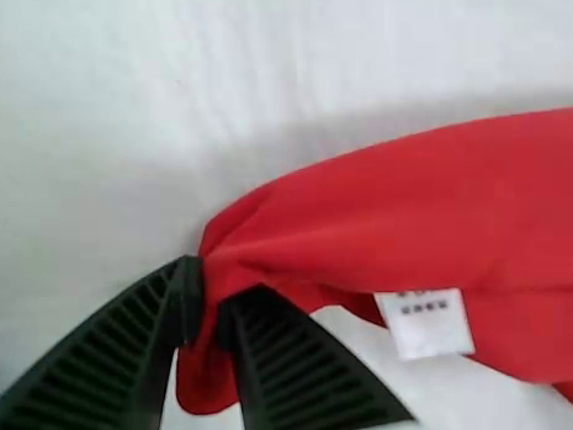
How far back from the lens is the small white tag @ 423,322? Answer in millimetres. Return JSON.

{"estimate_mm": 130}

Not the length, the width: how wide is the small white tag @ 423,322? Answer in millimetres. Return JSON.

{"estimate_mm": 18}

